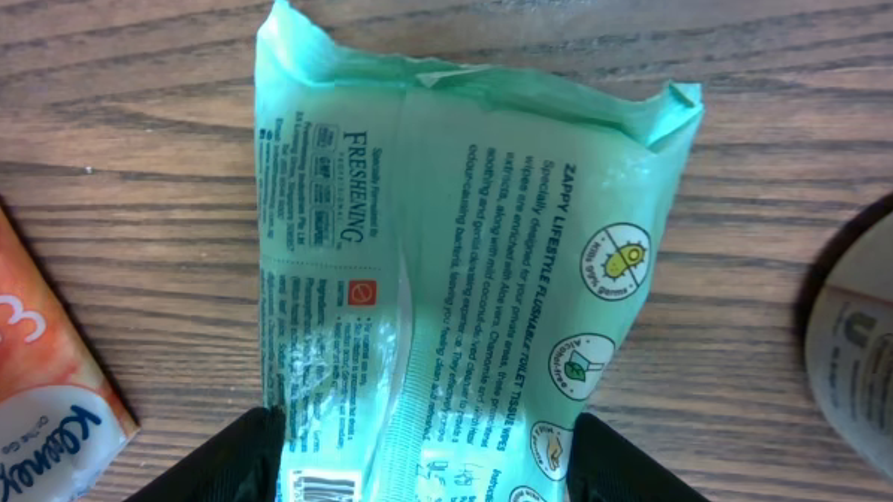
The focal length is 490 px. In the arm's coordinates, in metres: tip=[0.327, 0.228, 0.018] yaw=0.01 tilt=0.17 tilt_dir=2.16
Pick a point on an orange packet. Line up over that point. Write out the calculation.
Orange packet: pixel (44, 423)
Spot straight below the gripper: (425, 435)
Error right in the picture ≈ -0.091 m
Error up in the picture ≈ -0.009 m (measured parallel to the ground, though from here the point appears above the landing spot)
Picture right, in the arm's axes = (cos(yaw), sin(yaw)) = (cos(0.01), sin(0.01)) = (1.000, 0.010)
Picture up, in the arm's axes = (-sin(yaw), cos(yaw)) = (-0.010, 1.000)
Move = error right · picture right + error up · picture up = -0.091 · (1.000, 0.010) + (-0.009) · (-0.010, 1.000) = (-0.091, -0.010) m
Goal = tip + move = (0.327, 0.228) + (-0.091, -0.010) = (0.236, 0.218) m
Distance to move = √((-0.091)² + (-0.010)²) = 0.092 m
Lined up already (within 0.02 m)? 0.092 ≥ 0.02, so no
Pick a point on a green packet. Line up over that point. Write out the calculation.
Green packet: pixel (468, 184)
Spot straight below the gripper: (425, 435)
Error right in the picture ≈ 0.007 m
Error up in the picture ≈ 0.049 m
Picture right, in the arm's axes = (cos(yaw), sin(yaw)) = (cos(0.01), sin(0.01)) = (1.000, 0.010)
Picture up, in the arm's axes = (-sin(yaw), cos(yaw)) = (-0.010, 1.000)
Move = error right · picture right + error up · picture up = 0.007 · (1.000, 0.010) + 0.049 · (-0.010, 1.000) = (0.007, 0.049) m
Goal = tip + move = (0.327, 0.228) + (0.007, 0.049) = (0.334, 0.277) m
Distance to move = √(0.007² + 0.049²) = 0.049 m
Lined up already (within 0.02 m)? 0.049 ≥ 0.02, so no
